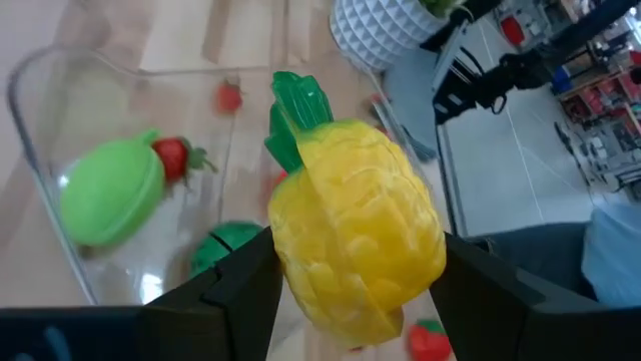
(1) Assess if the yellow toy pineapple near (357, 233) is at a larger distance from the camera than the spot at pixel (578, 125).
A. Yes B. No
Solution: B
(2) Assess if the spot at pixel (506, 239) is at a larger distance from the camera than the spot at pixel (124, 142).
A. Yes B. No
Solution: A
(3) Assess if the spot at pixel (26, 271) is at a larger distance from the camera than the spot at pixel (384, 237).
A. No B. Yes
Solution: B
(4) Assess if the spot at pixel (483, 119) is at a larger distance from the camera than the spot at pixel (589, 67).
A. No B. Yes
Solution: A
(5) how far between the spot at pixel (483, 119) and the yellow toy pineapple near (357, 233)
A. 3708 millimetres B. 1811 millimetres
Solution: A
(6) What's the straight distance from the spot at pixel (506, 239) over to the spot at pixel (124, 142)?
A. 469 millimetres B. 754 millimetres
Solution: A
(7) I'm wondering how far the spot at pixel (384, 237) is from the spot at pixel (589, 67).
A. 4009 millimetres B. 6371 millimetres
Solution: B
